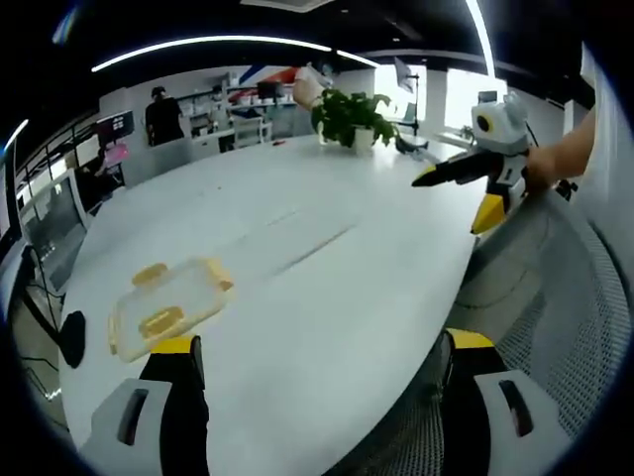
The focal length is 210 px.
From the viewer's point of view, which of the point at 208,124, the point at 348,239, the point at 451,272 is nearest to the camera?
the point at 451,272

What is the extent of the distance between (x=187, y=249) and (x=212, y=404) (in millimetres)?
261

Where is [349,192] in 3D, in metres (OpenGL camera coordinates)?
(0.062, 0.108, -0.483)

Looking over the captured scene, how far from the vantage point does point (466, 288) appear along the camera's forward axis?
0.256 metres

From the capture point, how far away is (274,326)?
203 millimetres

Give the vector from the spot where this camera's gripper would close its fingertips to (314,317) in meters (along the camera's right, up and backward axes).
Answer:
(-0.006, -0.033, -0.089)

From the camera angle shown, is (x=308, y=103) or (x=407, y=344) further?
(x=308, y=103)

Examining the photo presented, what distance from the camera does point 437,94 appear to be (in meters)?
3.846

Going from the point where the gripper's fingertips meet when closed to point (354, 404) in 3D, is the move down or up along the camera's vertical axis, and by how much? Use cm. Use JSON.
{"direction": "down", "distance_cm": 8.8}

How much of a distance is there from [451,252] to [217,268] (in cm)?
35.9

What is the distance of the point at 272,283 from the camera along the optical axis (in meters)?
0.255

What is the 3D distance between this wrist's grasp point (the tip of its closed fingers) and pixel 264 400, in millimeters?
100

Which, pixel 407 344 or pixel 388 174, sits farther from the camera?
pixel 388 174

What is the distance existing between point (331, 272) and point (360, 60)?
20.424ft

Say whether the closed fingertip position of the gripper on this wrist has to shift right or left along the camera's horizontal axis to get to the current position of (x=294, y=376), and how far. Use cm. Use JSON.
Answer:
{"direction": "left", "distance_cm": 2.2}

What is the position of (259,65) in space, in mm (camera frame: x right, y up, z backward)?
(-1562, 4252, -3698)

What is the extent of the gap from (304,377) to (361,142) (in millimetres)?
798

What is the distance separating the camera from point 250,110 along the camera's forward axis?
13.360 feet

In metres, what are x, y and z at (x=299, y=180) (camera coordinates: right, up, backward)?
(-0.062, 0.156, -0.552)

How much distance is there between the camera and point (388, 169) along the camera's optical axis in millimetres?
661

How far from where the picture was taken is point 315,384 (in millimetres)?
152

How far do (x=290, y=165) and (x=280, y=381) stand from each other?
0.664 m

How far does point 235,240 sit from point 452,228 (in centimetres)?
40.1

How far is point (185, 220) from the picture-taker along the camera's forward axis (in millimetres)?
391

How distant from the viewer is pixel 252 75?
3.778m

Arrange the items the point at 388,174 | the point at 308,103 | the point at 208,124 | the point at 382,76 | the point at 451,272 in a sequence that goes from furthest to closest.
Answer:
the point at 382,76
the point at 208,124
the point at 308,103
the point at 388,174
the point at 451,272

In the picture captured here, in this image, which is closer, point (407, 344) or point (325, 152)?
point (407, 344)
